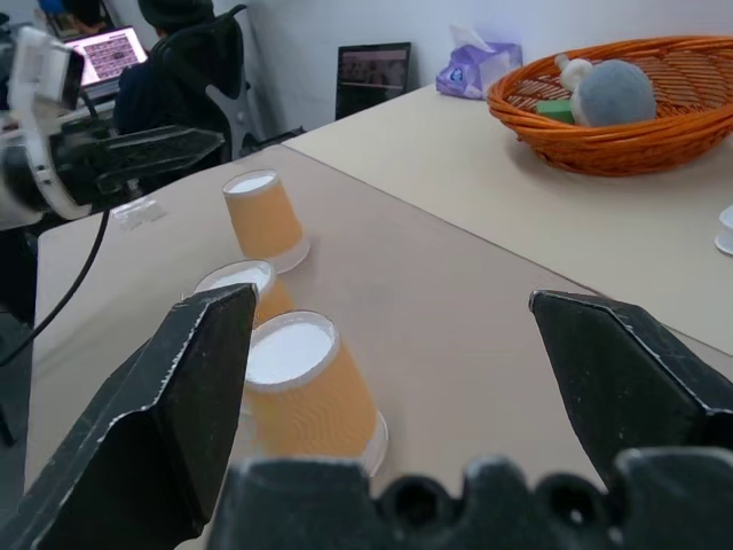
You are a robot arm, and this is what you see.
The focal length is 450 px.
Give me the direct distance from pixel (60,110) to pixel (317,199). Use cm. 30.5 centimeters.
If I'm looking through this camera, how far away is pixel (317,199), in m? 0.562 meters.
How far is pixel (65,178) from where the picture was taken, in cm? 30.3 centimeters.
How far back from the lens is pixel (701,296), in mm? 301 millimeters.
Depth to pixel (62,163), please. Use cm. 30.0 centimeters.
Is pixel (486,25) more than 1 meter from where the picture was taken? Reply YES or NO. NO.
